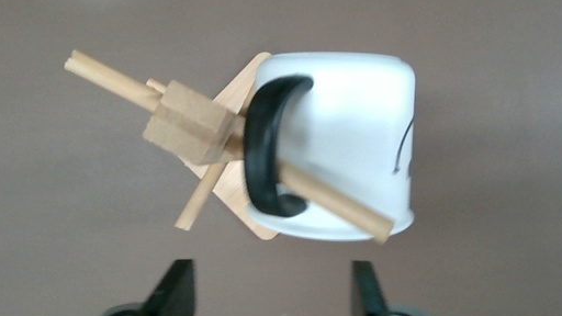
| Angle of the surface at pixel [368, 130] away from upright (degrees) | 82 |
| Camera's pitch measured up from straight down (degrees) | 4 |
